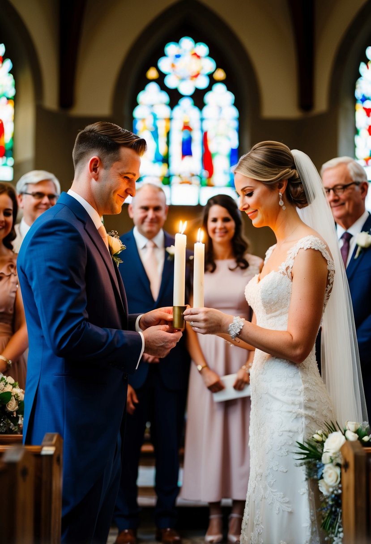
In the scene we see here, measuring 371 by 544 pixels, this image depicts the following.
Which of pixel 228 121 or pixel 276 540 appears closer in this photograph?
pixel 276 540

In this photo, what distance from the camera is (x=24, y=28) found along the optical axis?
26.4 feet

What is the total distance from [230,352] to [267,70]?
586cm

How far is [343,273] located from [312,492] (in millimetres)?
946

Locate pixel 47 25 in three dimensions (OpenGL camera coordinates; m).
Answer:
(-1.82, 3.25, -8.52)

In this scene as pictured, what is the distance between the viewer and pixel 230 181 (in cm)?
929

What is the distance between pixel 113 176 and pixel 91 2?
23.6ft

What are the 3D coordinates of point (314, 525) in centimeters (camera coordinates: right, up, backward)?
(50, -99, -253)

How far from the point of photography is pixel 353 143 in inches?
343

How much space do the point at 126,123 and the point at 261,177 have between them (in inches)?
259

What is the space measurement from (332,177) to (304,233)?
1.58 metres

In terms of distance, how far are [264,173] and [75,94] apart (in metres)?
6.72

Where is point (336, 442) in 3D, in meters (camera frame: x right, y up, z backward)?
(0.52, -0.59, -2.23)

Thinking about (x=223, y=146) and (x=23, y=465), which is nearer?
(x=23, y=465)

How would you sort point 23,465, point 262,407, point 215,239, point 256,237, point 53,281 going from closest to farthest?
point 23,465, point 53,281, point 262,407, point 215,239, point 256,237

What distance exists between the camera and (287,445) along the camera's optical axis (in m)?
2.63

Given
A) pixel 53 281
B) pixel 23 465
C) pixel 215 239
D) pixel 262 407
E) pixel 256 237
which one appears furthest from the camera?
pixel 256 237

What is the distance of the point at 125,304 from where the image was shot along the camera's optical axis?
2658 mm

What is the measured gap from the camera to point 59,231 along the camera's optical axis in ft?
7.64

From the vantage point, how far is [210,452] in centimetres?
425

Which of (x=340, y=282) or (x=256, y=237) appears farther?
(x=256, y=237)

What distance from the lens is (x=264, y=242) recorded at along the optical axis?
28.8 ft

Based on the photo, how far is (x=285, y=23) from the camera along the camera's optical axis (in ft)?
29.4
